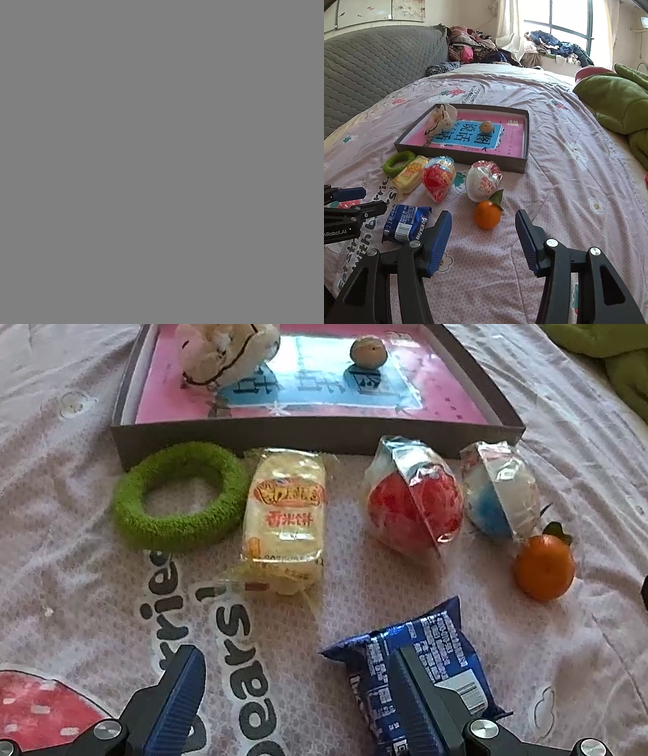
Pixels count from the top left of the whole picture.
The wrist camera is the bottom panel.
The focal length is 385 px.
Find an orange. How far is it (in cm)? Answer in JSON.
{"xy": [543, 567], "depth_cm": 18.8}
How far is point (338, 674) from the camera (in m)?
0.16
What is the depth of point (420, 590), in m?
0.19
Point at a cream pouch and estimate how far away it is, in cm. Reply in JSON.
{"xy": [225, 336], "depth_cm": 23.4}
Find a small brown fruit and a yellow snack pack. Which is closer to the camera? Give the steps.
Small brown fruit: at (368, 350), depth ≈ 29.8 cm
Yellow snack pack: at (284, 517), depth ≈ 17.9 cm
Comparison: 17.9 < 29.8
Closer to the camera: yellow snack pack
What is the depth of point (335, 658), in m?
0.16
